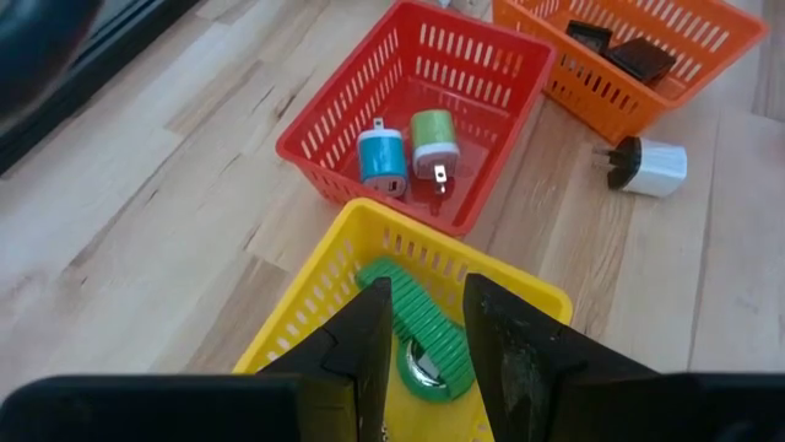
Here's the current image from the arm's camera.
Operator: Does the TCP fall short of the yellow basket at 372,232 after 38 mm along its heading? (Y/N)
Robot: Y
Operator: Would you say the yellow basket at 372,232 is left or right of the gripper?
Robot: left
